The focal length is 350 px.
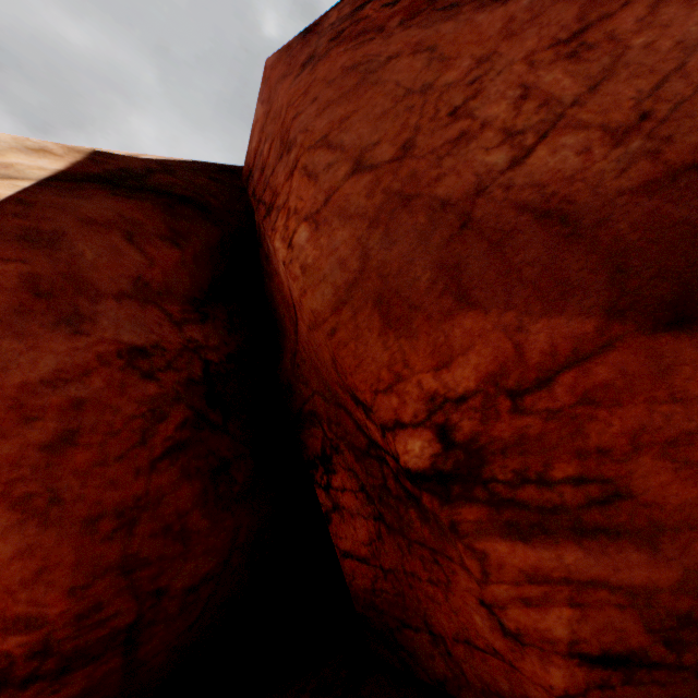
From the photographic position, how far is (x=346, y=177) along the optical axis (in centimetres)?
422

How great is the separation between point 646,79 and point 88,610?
25.1 feet

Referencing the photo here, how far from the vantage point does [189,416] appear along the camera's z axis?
4883 millimetres

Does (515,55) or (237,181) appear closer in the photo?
(515,55)

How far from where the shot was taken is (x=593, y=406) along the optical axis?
2.71 metres

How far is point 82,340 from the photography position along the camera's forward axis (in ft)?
13.2

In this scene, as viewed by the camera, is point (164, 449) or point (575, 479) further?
point (164, 449)

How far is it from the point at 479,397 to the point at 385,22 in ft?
17.1

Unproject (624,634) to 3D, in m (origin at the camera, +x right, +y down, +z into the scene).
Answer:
(2.36, 2.45, 2.99)

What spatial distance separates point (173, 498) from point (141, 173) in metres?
5.00

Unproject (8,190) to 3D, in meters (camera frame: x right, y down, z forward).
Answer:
(-4.12, -1.92, 4.22)

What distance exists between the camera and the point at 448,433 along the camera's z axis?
3412 millimetres

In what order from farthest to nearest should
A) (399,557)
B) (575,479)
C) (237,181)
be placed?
(237,181), (399,557), (575,479)

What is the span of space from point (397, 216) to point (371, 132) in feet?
4.08

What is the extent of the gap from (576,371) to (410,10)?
17.0 ft

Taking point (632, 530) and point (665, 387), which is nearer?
point (665, 387)

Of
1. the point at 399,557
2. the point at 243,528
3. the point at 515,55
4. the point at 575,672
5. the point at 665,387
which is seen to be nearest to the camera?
the point at 665,387

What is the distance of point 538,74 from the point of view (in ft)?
12.0

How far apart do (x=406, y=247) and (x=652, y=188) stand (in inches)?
81.3

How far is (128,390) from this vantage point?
427cm

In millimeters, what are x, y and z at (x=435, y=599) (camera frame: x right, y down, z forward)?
(1105, 3191, 4449)

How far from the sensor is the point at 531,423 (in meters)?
2.90

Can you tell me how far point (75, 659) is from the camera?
3.85 metres
